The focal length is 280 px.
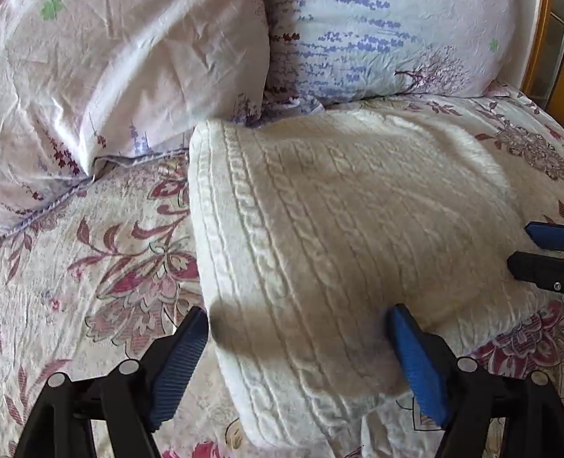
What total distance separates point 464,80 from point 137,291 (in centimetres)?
46.2

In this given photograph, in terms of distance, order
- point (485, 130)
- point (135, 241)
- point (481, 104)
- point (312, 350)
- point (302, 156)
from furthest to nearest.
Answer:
point (481, 104) > point (485, 130) > point (135, 241) > point (302, 156) > point (312, 350)

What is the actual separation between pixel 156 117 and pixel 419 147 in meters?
0.23

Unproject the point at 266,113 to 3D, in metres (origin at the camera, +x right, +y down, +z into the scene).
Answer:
(-0.018, -0.128, 0.291)

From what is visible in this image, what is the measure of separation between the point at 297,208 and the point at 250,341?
0.235 ft

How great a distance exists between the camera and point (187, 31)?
0.19 metres

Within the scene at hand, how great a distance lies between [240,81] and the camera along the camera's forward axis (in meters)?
0.24

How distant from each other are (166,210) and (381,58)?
11.12 inches

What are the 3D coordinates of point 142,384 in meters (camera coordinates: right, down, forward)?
(-0.042, 0.045, 0.065)

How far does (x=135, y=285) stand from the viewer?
180mm

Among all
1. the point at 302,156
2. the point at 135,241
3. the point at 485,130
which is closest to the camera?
the point at 302,156

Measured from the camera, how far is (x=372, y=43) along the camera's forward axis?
0.25 meters

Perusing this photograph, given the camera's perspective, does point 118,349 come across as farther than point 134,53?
No

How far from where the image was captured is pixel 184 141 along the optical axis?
0.865 feet

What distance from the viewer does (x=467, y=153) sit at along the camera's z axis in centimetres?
19.1

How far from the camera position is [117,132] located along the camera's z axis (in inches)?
8.75

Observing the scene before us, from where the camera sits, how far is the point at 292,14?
23.4cm

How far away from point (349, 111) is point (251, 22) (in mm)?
132

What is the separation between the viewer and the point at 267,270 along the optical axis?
123 mm

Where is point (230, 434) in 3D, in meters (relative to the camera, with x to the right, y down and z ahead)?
(-0.029, 0.108, 0.116)

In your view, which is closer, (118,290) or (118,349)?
(118,349)

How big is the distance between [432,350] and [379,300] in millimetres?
44

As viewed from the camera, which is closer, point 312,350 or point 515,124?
point 312,350
